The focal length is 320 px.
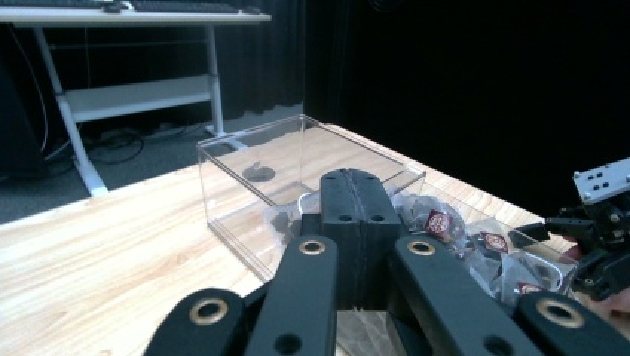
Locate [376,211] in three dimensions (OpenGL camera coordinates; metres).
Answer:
(0.017, -0.009, -0.087)

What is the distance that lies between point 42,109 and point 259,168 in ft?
5.19

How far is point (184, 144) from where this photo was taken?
1842mm

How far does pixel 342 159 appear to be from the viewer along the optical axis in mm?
406

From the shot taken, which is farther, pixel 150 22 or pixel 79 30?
pixel 79 30

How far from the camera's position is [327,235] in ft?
0.27

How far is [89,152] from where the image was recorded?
1.69 m

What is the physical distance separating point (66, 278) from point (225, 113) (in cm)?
197.8

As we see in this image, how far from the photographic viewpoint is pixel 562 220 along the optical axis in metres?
0.38

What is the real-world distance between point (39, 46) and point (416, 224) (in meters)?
1.58

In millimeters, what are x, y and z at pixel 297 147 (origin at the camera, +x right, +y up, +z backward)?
(-24, 43, -448)

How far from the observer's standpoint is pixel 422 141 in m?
1.25

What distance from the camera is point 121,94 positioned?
1532 millimetres

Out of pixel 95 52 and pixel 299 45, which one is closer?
pixel 95 52

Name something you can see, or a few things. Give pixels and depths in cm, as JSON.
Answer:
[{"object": "box", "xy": [245, 159], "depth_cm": 39.0}]

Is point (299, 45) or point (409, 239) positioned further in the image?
point (299, 45)

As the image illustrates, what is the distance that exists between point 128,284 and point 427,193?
1.010 feet

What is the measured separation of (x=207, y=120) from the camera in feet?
7.07
